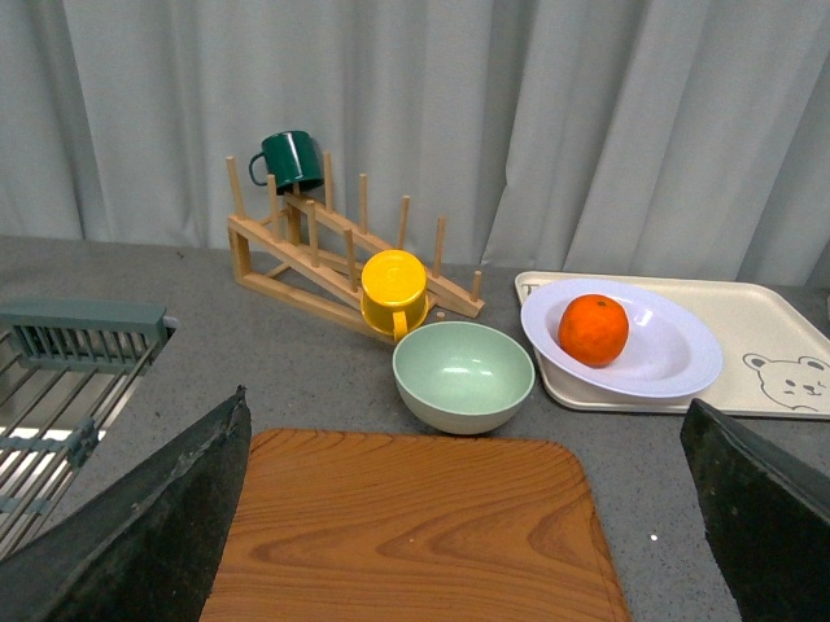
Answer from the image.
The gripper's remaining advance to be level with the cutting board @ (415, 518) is 0.197 metres.
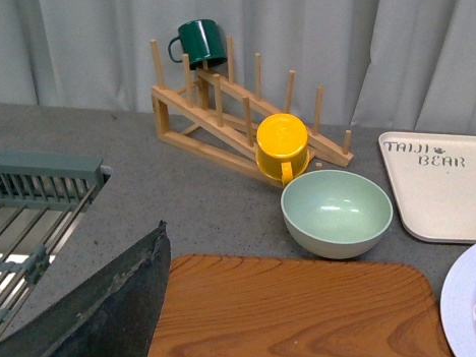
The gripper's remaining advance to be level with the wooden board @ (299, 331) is 0.189 metres.
